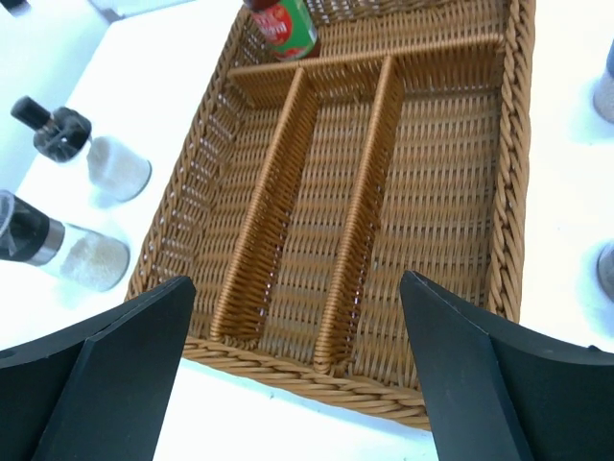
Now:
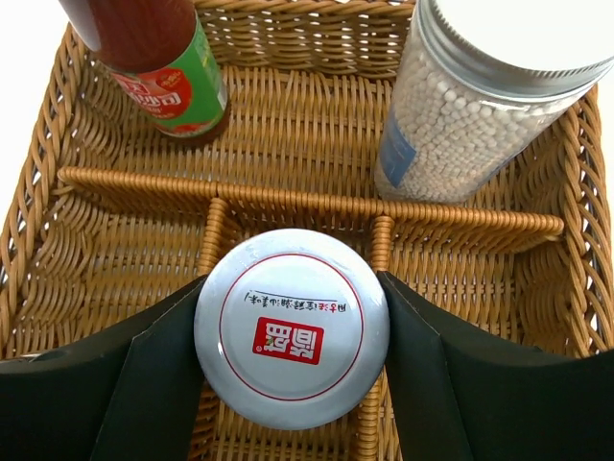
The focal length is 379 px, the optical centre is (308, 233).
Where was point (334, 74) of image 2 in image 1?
[384, 15]
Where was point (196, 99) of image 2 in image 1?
[294, 28]
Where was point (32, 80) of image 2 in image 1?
hidden
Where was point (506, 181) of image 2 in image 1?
hidden
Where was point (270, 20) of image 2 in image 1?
out of view
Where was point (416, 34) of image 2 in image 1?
out of view
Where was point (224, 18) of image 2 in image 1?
out of view
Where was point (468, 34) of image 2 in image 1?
out of view
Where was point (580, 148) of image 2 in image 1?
out of view
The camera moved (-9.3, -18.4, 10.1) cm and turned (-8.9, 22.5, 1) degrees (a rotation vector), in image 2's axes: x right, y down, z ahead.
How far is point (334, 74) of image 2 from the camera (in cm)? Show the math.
Same point in image 1: (384, 15)
Lens distortion: small
With the camera's turn undone = (384, 15) rotated by (8.9, -22.5, -1) degrees = (228, -72)
Shift in y = -72 − 74 = -146 px
Pixels from centre = -72 − 233 = -305 px
Depth = (focal length × move down − pixels from centre × move ahead) / shift = (379 × (-18.4) − (-305) × 10.1) / (-146) = (-6973.6 − (-3080.5)) / (-146) = -3893.1 / (-146) = 26.7 cm
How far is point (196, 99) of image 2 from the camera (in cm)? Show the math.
Same point in image 1: (294, 28)
Lens distortion: small
With the camera's turn undone = (294, 28) rotated by (8.9, -22.5, -1) degrees = (118, -83)
Shift in y = -83 − 99 = -182 px
Pixels from centre = -83 − 233 = -316 px
Depth = (focal length × move down − pixels from centre × move ahead) / shift = (379 × (-18.4) − (-316) × 10.1) / (-182) = (-6973.6 − (-3191.6)) / (-182) = -3782 / (-182) = 20.8 cm
